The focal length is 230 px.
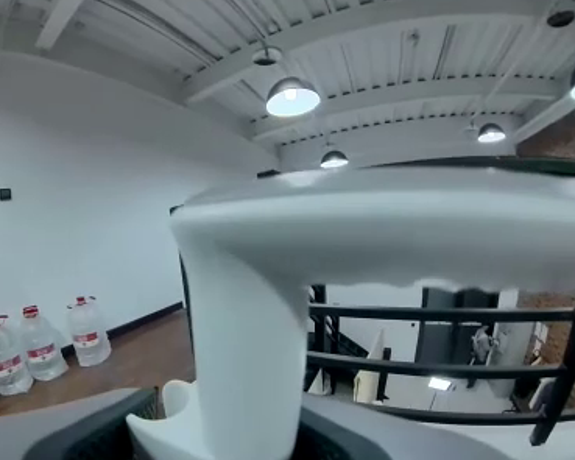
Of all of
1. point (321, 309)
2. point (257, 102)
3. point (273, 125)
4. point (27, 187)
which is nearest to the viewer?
point (321, 309)

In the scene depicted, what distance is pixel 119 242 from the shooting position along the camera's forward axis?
185.6cm

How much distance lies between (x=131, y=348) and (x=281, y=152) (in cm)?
588.3

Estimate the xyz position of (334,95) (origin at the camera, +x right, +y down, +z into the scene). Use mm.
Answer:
(909, -2351, 4186)

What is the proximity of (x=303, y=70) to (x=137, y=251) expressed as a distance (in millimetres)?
3318

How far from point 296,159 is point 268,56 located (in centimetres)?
420.6

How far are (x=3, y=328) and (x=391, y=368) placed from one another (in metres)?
2.10

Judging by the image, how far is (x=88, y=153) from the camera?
161.9 cm

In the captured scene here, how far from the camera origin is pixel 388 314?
693 millimetres

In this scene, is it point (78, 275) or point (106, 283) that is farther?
point (106, 283)

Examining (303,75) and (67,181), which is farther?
(303,75)

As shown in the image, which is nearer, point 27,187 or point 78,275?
point 27,187

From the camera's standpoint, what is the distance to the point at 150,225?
224.4cm

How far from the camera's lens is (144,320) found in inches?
78.82

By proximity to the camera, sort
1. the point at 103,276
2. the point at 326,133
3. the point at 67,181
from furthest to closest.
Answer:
the point at 326,133, the point at 103,276, the point at 67,181

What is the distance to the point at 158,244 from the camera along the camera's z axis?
2326 millimetres

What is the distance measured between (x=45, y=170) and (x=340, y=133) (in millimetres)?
5924

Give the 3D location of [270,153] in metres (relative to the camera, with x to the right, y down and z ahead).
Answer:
(-0.354, -1.806, 5.669)

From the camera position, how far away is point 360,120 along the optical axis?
5.45 metres

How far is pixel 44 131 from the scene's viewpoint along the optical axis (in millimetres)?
1237

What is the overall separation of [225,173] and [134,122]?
174.8cm

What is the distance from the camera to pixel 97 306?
1322 mm

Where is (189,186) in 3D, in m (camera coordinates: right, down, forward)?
(-1.240, -0.605, 2.914)
